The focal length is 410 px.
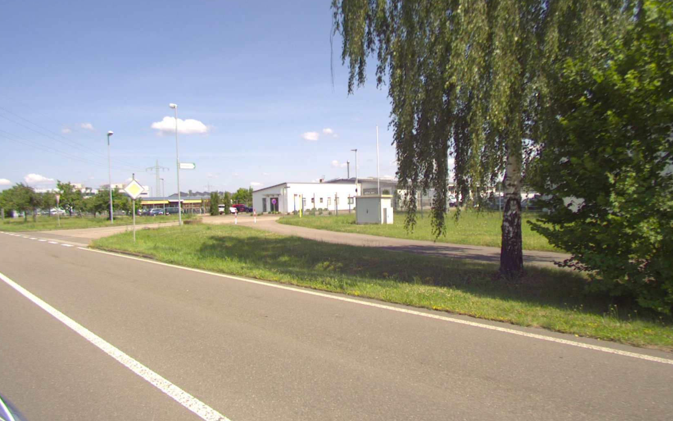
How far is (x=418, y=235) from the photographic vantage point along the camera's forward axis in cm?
1673

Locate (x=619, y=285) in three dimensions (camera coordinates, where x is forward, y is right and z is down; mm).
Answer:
(6160, 4215, 1082)

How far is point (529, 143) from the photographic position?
884 centimetres

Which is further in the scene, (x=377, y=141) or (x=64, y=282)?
(x=377, y=141)

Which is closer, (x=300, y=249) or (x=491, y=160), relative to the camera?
(x=491, y=160)

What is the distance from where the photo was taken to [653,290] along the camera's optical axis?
5.79 metres

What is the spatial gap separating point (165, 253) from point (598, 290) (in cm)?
1159

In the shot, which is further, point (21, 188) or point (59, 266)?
point (21, 188)

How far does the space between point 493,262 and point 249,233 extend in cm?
1282

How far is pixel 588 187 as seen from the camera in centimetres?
628

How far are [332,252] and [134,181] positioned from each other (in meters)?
9.89

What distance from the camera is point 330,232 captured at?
21138 mm

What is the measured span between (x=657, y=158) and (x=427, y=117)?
16.0 feet

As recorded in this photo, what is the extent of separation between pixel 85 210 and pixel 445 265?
220ft

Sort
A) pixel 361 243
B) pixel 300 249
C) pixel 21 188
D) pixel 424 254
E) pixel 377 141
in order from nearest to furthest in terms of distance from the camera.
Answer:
pixel 424 254 → pixel 300 249 → pixel 361 243 → pixel 377 141 → pixel 21 188

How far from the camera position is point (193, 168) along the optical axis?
27851mm

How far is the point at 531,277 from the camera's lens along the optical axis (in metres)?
8.14

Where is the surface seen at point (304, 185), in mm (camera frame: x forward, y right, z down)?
(66886, -5135, -3906)

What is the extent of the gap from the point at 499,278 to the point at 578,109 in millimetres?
3412

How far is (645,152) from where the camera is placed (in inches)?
219

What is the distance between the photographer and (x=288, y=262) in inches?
497

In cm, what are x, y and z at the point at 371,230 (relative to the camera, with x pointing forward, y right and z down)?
(2076, 176, 98)

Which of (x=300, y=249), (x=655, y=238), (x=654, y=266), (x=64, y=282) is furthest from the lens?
(x=300, y=249)
